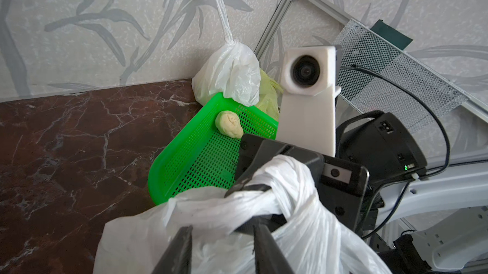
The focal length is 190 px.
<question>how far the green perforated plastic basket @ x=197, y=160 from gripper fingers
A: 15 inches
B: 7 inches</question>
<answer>A</answer>
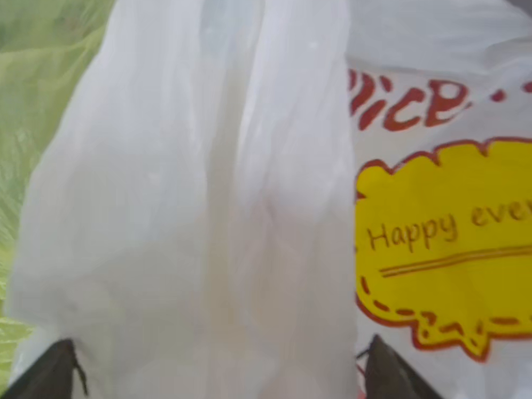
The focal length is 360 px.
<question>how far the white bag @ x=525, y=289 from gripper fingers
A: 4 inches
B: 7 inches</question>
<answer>A</answer>
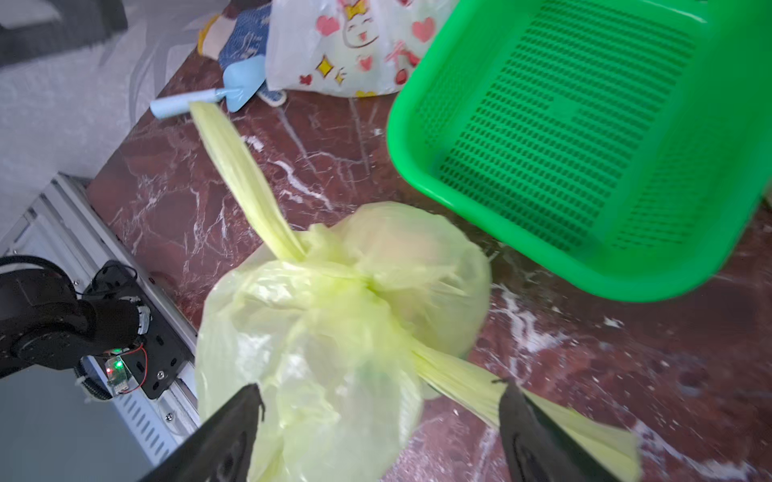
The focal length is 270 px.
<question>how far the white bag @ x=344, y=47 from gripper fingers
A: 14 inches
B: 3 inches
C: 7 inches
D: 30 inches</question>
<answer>A</answer>
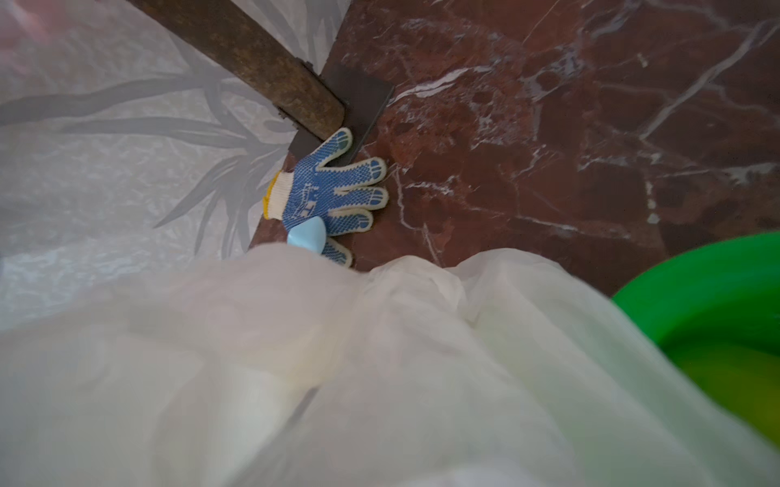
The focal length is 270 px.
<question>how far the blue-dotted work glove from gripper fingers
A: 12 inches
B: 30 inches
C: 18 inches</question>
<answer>A</answer>
